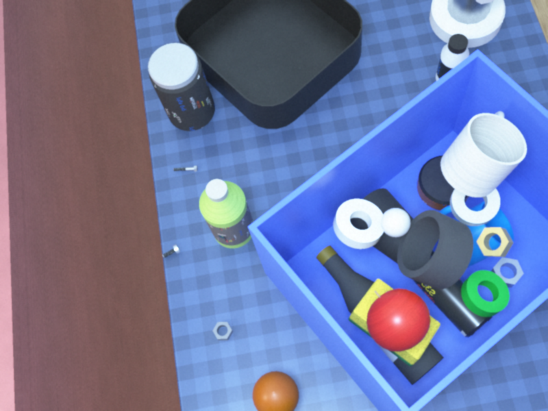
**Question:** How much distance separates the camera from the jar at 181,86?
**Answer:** 1042 mm

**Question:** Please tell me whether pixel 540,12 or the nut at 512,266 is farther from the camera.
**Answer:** Pixel 540,12

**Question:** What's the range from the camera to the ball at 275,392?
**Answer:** 934 mm

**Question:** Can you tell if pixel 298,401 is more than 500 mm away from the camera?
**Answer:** Yep

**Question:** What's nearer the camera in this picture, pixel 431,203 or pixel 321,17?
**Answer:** Pixel 431,203

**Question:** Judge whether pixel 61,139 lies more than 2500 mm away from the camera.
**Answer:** Nope

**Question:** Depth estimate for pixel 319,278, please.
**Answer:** 1053 mm

